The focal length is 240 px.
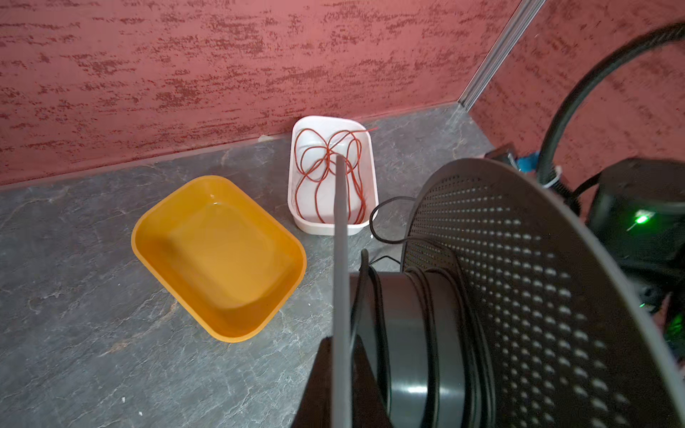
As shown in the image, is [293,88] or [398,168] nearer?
[293,88]

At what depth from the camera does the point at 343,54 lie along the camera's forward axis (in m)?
0.481

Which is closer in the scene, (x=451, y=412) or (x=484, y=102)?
(x=451, y=412)

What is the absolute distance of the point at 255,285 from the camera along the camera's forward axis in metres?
0.404

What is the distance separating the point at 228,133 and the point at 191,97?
0.105 metres

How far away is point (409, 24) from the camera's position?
48.5cm

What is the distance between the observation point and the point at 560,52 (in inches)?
21.39

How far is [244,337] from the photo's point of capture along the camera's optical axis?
31.3cm

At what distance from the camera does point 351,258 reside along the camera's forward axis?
455mm

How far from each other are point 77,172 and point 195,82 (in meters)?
0.282

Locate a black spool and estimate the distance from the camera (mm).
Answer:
(419, 334), 104 mm

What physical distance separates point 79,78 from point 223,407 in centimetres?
48.6

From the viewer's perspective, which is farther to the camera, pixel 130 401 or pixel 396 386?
pixel 130 401

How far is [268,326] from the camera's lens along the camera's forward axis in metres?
0.383

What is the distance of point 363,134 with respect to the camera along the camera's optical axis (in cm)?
52.4

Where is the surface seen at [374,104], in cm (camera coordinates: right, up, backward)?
(9.0, 26.3, -63.1)

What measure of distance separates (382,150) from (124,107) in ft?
1.659

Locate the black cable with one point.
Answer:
(381, 238)

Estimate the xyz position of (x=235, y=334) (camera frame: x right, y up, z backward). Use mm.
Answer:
(-146, -159, -336)

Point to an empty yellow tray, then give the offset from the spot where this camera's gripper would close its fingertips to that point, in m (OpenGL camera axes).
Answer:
(148,222), offset (-0.294, 0.036, -0.278)
